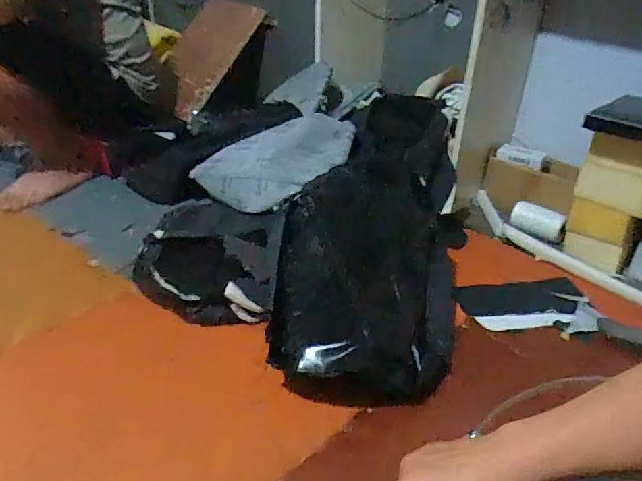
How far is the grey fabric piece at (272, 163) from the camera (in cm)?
110.0
